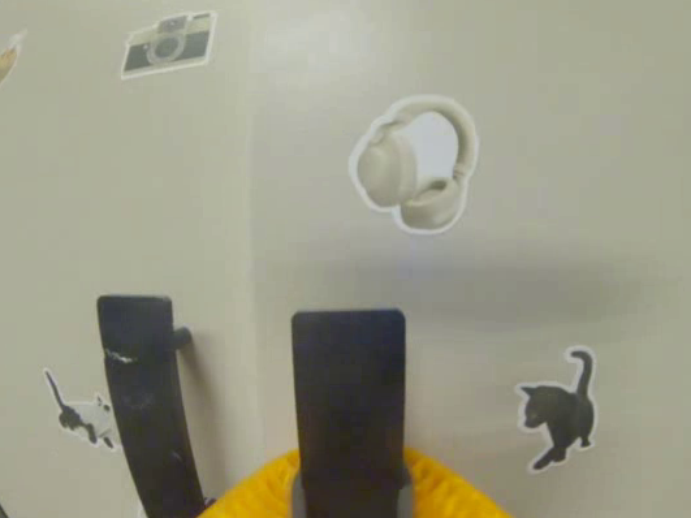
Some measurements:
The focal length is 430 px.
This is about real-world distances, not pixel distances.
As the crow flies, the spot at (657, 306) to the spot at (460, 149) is 4.6 in.
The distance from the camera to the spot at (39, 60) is 6.9 in.
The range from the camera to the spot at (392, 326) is 4.4 in.
